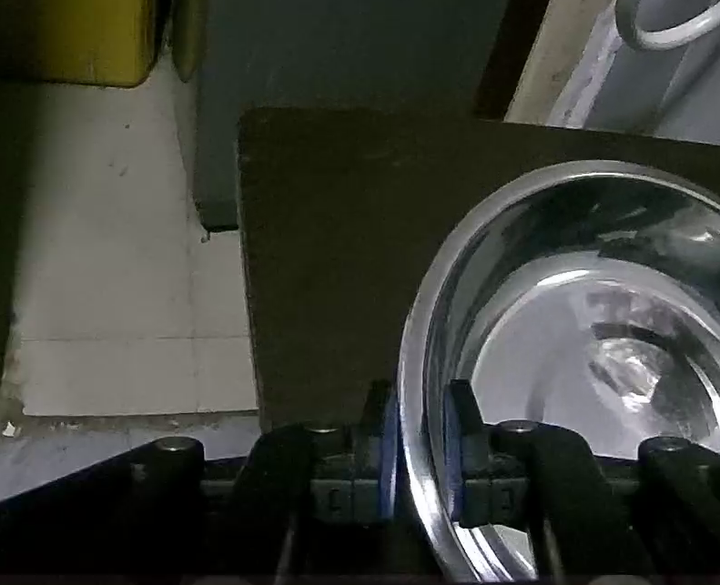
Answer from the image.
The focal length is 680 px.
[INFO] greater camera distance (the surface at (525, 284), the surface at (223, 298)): surface at (223, 298)
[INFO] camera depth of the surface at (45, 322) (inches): 41.7
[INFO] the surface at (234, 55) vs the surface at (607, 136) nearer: surface at (607, 136)
